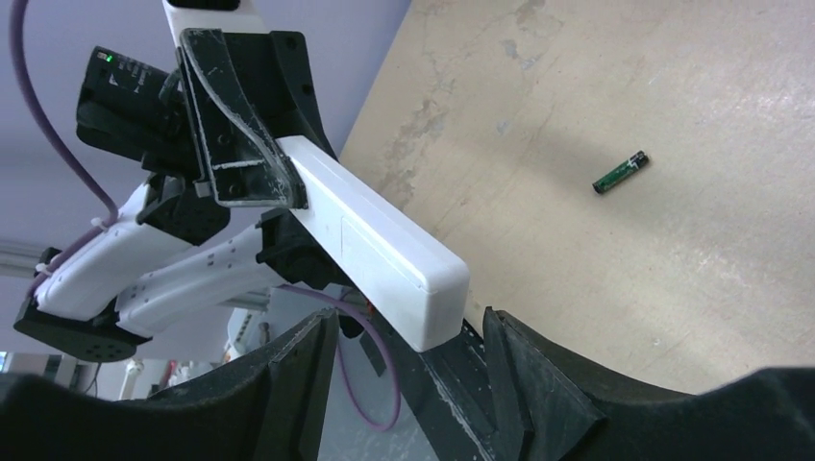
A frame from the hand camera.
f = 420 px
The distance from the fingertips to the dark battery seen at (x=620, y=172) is 242 millimeters.
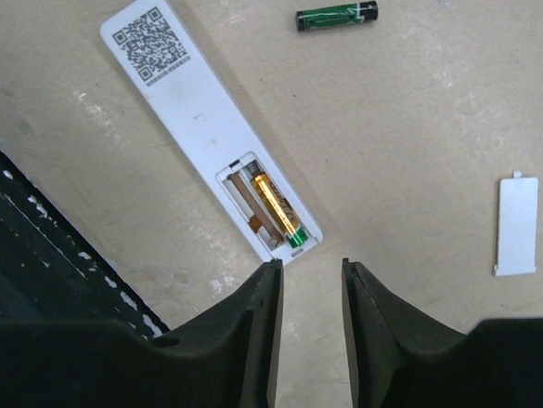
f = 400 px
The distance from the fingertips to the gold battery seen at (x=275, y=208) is 66 millimeters.
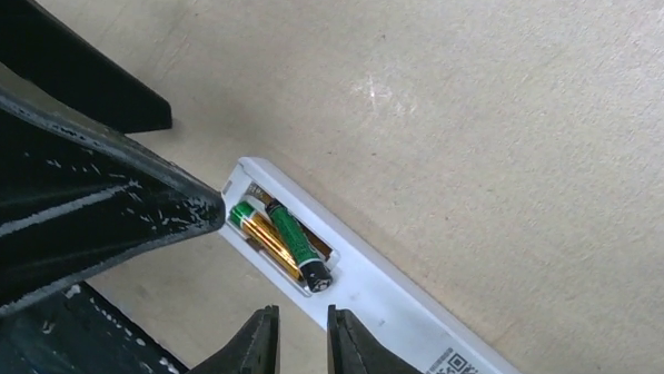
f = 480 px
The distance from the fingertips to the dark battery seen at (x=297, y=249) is 48 millimeters.
